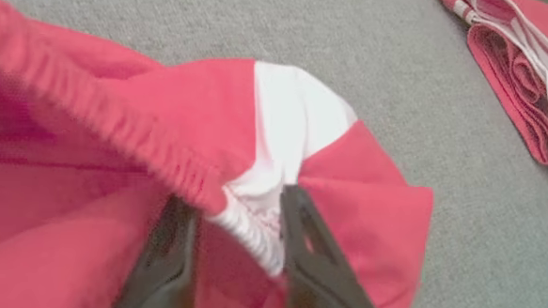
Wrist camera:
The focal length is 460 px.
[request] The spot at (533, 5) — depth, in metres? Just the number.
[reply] 0.366
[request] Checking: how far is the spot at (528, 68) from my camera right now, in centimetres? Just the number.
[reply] 31.3
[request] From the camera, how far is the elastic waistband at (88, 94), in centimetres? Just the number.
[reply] 8.0
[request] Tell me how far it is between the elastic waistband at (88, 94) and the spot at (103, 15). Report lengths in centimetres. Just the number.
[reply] 9.9
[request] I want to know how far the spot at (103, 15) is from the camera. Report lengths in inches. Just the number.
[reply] 6.5
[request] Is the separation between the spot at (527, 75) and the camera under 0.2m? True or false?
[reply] False
